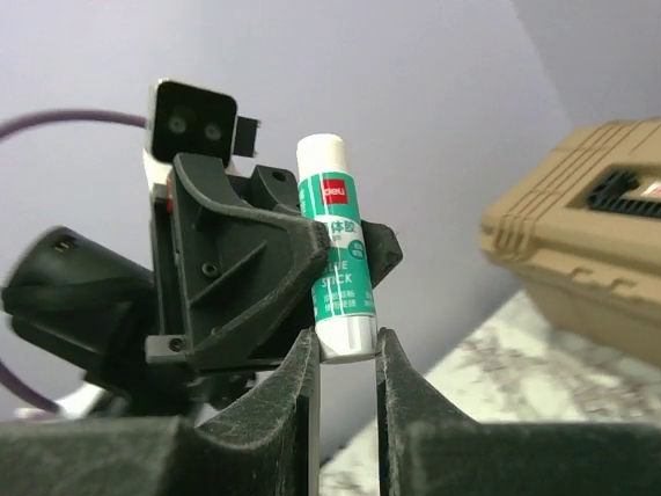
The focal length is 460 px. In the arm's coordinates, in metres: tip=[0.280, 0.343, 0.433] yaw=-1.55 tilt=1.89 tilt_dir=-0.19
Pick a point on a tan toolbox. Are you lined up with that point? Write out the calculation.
Tan toolbox: at (618, 236)
Where the gripper would land if lowered vertically: (356, 340)
Error right in the image ≈ 0.155 m
Error up in the image ≈ 0.261 m
Image right, in the arm's axes = (cos(yaw), sin(yaw)) = (cos(-1.55), sin(-1.55)) = (0.021, -1.000)
Image up, in the arm's axes = (-sin(yaw), cos(yaw)) = (1.000, 0.021)
Move = error right × image right + error up × image up = 0.155 × (0.021, -1.000) + 0.261 × (1.000, 0.021) = (0.264, -0.150) m
New position = tip + move = (0.280, 0.343) + (0.264, -0.150) = (0.544, 0.193) m
Length of the move = √(0.264² + (-0.150)²) = 0.304 m
Lined up (within 0.02 m)? 0.304 ≥ 0.02, so no
